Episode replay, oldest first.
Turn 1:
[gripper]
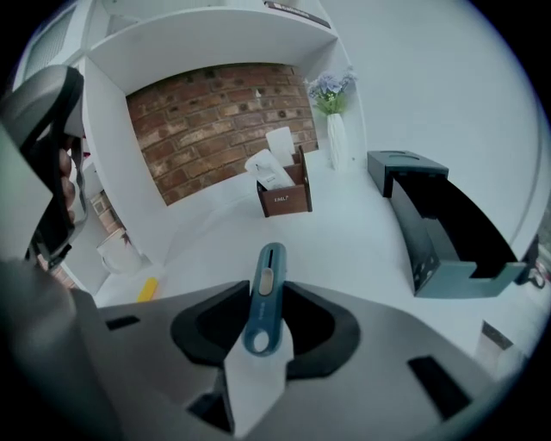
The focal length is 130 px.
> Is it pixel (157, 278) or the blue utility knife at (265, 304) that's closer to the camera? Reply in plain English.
The blue utility knife at (265, 304) is closer.
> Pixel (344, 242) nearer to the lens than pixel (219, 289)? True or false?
False
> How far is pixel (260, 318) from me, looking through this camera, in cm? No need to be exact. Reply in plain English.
Close to 8 centimeters.
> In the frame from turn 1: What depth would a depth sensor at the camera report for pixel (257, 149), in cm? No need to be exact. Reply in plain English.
Close to 52 centimeters.
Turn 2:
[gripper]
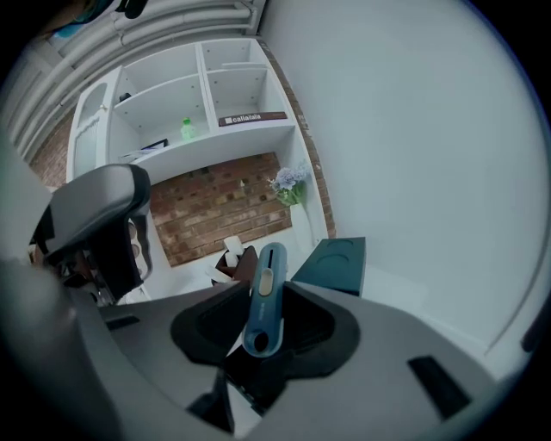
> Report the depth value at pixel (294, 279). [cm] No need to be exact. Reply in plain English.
Maybe 29 centimeters.
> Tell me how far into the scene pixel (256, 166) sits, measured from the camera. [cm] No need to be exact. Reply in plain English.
Close to 70 centimeters.
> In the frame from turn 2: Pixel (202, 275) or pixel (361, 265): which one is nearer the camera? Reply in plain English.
It looks like pixel (361, 265) is nearer.
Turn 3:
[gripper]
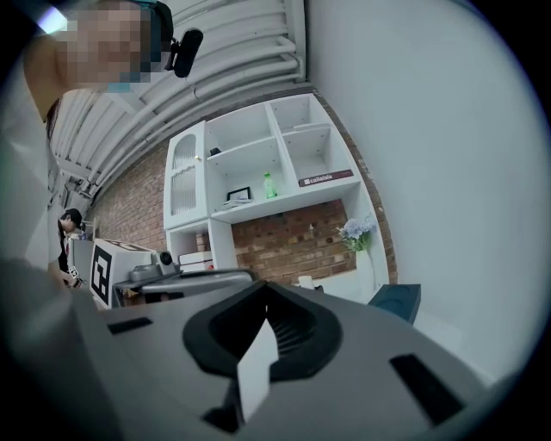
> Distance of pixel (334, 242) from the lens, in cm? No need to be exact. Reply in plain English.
I'd say 75 centimeters.
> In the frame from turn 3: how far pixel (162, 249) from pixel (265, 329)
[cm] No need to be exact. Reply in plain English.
approx 109 centimeters
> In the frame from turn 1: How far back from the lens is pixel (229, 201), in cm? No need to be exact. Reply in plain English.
46 centimeters from the camera.
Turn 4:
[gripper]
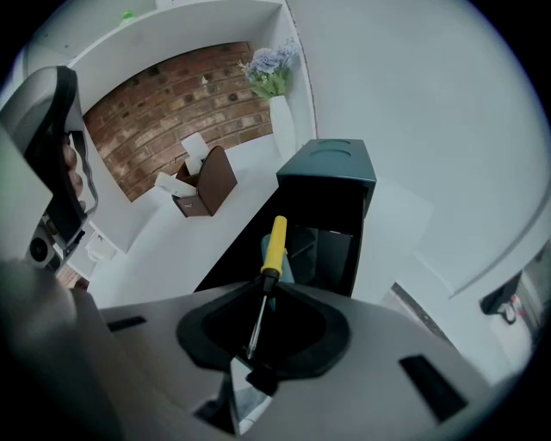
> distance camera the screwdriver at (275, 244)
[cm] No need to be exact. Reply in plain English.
Somewhere near 13 centimeters.
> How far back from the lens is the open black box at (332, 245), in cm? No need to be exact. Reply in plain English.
19 centimeters, roughly.
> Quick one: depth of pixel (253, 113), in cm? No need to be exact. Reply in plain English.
Approximately 50 centimeters.
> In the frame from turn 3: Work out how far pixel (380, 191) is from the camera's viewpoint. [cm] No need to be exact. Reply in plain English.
I'd estimate 72 centimeters.
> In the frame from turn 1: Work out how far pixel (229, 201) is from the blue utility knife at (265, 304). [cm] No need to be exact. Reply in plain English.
~42 centimeters
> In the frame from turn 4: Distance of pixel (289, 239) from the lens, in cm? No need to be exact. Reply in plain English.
Its depth is about 22 centimeters.
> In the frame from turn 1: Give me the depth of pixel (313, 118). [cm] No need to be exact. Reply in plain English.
Depth: 50 centimeters.
